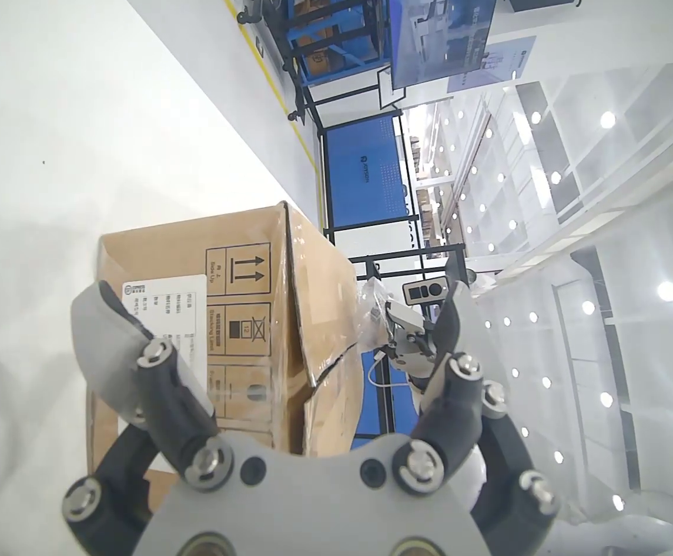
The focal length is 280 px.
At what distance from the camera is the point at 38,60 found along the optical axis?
154 mm

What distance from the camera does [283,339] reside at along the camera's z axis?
15.9 centimetres

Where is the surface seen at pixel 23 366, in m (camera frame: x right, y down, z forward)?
(-0.187, 0.053, 0.144)

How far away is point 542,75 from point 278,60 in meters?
2.903

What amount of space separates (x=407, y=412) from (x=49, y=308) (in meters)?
3.288

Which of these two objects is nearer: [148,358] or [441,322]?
[148,358]

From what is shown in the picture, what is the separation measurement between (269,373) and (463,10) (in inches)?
120.10

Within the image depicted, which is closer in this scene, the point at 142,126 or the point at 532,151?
the point at 142,126

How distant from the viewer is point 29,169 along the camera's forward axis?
0.499ft

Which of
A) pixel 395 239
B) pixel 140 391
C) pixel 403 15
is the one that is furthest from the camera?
pixel 395 239

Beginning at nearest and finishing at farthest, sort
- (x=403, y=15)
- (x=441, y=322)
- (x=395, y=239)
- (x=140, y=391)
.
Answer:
(x=140, y=391), (x=441, y=322), (x=403, y=15), (x=395, y=239)

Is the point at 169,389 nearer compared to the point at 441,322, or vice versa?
the point at 169,389

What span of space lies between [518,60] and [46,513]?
13.759 feet

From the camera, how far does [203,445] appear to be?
0.208ft

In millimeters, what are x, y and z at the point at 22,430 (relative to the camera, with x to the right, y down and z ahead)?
(-185, 91, 139)

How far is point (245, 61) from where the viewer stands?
5.797 ft

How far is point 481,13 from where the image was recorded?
211.3 centimetres

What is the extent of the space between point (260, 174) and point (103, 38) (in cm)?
29.6

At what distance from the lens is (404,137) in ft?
11.525

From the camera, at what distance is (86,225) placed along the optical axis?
0.621 feet

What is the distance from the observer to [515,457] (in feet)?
0.242

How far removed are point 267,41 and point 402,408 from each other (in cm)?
366.2

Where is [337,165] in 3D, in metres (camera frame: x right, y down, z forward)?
(0.016, -1.445, 3.600)
